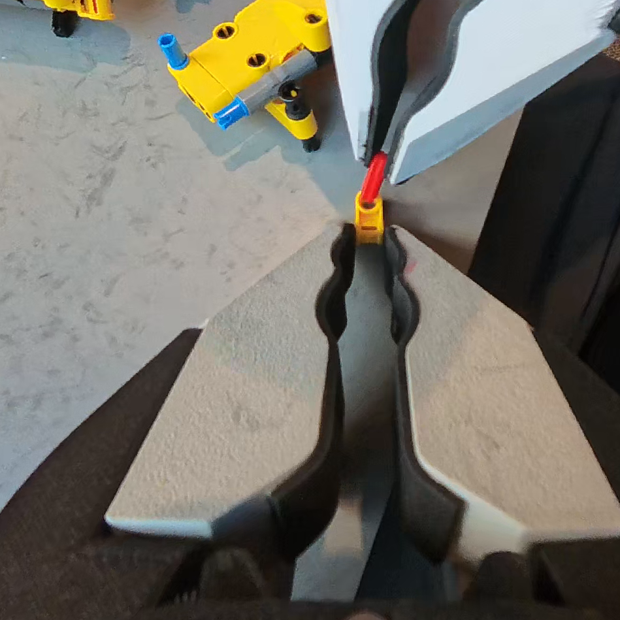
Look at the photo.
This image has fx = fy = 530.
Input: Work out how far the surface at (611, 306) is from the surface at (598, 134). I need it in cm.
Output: 9.6 centimetres
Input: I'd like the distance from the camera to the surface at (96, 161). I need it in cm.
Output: 16.2 centimetres
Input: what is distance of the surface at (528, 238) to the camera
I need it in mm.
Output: 248 millimetres
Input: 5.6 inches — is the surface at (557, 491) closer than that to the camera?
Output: yes
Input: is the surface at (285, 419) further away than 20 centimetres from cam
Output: no
